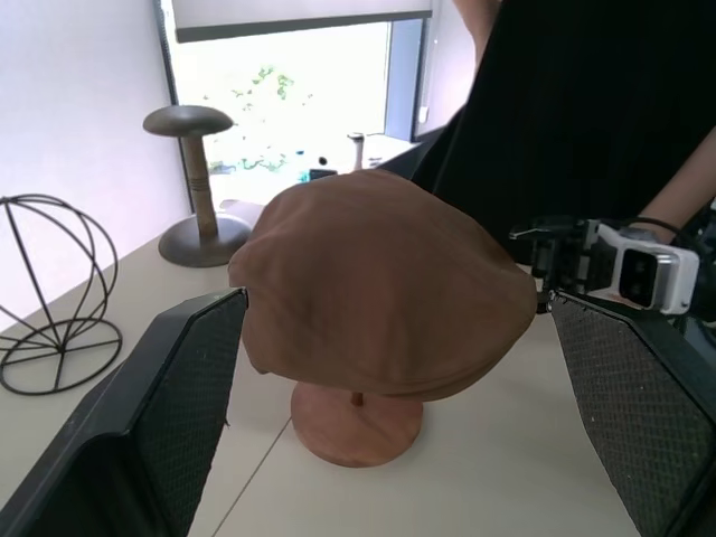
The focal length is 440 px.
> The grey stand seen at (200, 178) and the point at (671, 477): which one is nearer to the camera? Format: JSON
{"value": "point at (671, 477)"}
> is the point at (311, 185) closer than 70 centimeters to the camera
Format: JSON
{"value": true}
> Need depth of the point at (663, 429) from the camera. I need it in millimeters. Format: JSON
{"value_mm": 66}
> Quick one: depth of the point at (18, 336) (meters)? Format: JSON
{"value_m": 0.537}
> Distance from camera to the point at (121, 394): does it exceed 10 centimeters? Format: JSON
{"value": false}
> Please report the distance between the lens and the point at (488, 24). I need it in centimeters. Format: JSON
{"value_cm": 65.1}
